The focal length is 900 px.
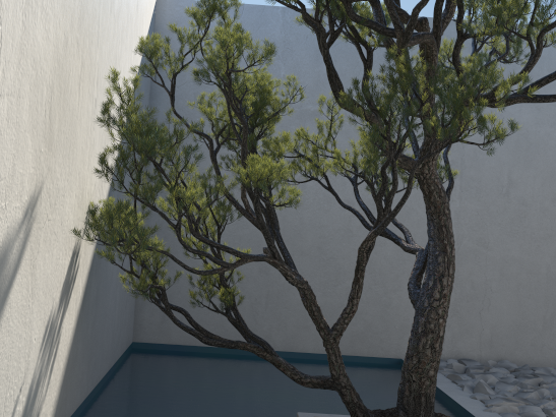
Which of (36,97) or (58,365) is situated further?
(58,365)

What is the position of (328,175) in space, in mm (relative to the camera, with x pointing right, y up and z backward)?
(406, 265, -7214)

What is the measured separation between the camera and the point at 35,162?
3.18 m

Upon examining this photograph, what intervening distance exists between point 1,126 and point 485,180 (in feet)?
17.1

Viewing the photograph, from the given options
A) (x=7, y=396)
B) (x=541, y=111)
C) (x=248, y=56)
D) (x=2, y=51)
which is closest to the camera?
(x=2, y=51)

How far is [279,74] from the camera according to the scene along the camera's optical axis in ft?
23.7

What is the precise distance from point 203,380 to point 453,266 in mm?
2203

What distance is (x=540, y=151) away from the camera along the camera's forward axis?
288 inches

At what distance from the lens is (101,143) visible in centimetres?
472

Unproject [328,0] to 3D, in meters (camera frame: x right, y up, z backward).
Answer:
(0.21, 0.84, -3.64)

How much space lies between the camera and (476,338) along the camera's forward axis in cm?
726

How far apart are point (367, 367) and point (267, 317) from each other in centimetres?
88

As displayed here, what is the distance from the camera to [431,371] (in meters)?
4.19

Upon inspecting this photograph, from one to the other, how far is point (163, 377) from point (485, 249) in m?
2.90

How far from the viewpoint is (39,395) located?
3.54 meters

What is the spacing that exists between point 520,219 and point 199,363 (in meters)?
2.83

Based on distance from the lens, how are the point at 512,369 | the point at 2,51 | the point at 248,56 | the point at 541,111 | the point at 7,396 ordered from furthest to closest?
1. the point at 541,111
2. the point at 512,369
3. the point at 248,56
4. the point at 7,396
5. the point at 2,51

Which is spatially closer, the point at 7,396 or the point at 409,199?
the point at 7,396

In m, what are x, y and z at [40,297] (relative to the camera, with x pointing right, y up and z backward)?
(-0.91, -0.34, -3.43)

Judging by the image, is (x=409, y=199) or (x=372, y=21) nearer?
(x=372, y=21)

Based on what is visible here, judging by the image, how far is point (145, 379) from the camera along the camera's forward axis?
18.8ft

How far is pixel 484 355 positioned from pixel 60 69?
4819 mm

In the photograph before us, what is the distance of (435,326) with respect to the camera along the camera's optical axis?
13.7 feet
